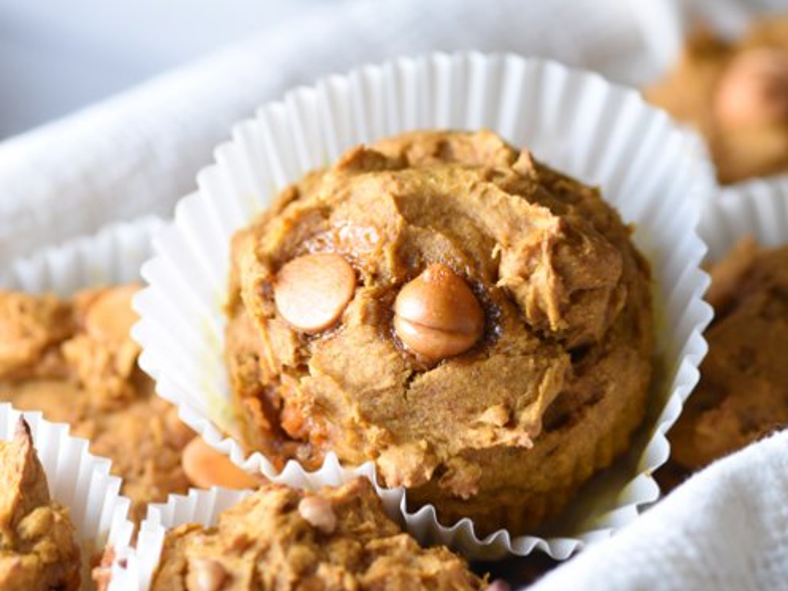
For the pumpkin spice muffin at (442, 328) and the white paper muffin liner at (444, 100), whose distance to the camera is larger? the white paper muffin liner
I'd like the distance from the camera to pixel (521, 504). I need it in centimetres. 26.9 cm
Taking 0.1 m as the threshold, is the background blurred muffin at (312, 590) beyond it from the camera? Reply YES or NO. YES
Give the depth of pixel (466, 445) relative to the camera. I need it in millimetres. 257 mm
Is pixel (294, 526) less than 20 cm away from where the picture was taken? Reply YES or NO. NO
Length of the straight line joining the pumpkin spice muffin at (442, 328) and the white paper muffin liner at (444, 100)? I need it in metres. 0.078 m
